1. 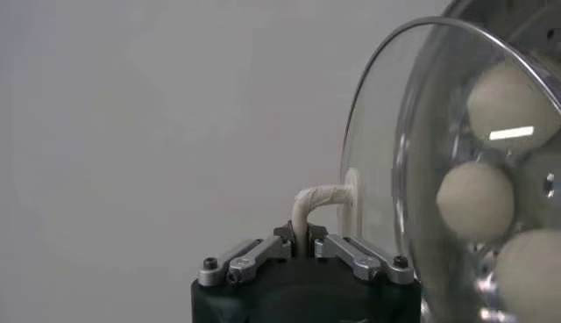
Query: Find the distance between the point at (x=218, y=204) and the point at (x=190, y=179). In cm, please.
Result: 7.1 centimeters.
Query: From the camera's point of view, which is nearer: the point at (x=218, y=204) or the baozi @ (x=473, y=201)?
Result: The baozi @ (x=473, y=201).
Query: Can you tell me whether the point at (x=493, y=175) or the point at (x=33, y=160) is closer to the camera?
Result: The point at (x=493, y=175).
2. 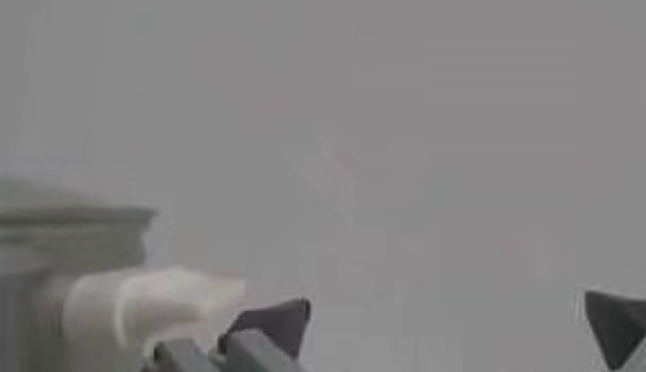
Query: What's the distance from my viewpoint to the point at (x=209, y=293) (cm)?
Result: 27.9 centimeters.
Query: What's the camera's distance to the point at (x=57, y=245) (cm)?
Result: 24.9 centimeters.
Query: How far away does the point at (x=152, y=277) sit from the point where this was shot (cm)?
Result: 27.1 centimeters.
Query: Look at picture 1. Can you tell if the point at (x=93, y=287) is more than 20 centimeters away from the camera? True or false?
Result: True.
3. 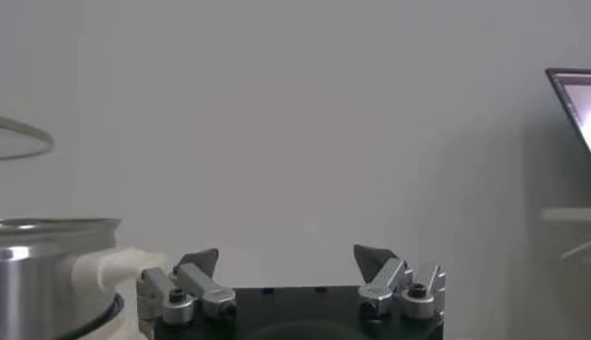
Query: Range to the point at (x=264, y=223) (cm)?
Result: 63.1 centimeters.
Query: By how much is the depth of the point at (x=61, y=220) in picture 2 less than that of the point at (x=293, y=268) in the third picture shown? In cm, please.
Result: 37.6 centimeters.
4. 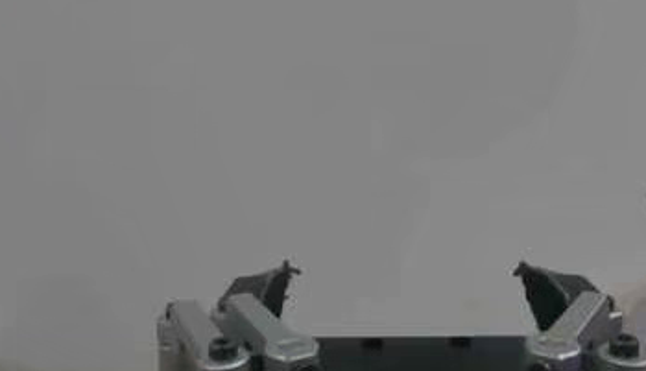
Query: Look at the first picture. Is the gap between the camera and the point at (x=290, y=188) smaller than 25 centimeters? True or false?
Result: False.
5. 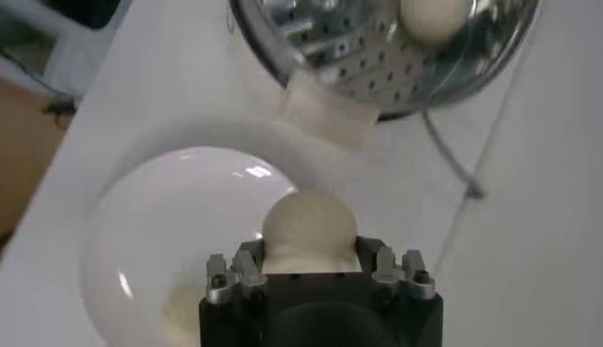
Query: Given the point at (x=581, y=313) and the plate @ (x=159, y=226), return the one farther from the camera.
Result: The point at (x=581, y=313).
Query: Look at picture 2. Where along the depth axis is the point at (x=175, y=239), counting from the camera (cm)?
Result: 66.5 centimeters.
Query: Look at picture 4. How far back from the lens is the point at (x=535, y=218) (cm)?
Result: 62.6 centimeters.
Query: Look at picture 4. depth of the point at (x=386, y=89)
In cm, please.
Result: 60.5 centimeters.
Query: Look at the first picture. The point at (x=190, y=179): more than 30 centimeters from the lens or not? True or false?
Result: True.
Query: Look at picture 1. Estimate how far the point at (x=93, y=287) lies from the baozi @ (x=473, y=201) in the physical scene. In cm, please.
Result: 61.6 centimeters.
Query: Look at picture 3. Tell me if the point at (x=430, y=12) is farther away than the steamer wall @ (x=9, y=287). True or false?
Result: True.
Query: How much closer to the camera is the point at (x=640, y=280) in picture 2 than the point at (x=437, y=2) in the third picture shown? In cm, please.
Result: 9.4 centimeters.
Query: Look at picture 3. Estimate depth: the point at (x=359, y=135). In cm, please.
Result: 65.5 centimeters.
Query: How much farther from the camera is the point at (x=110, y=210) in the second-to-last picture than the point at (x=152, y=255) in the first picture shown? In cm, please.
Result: 12.5 centimeters.
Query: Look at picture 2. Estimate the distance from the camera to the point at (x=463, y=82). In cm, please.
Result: 62.4 centimeters.
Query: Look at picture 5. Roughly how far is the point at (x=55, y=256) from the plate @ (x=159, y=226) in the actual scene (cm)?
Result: 13.0 centimeters.
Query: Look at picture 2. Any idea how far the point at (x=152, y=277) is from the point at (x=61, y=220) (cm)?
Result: 3.8 centimeters.
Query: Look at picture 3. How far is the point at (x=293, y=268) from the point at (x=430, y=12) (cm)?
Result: 52.4 centimeters.
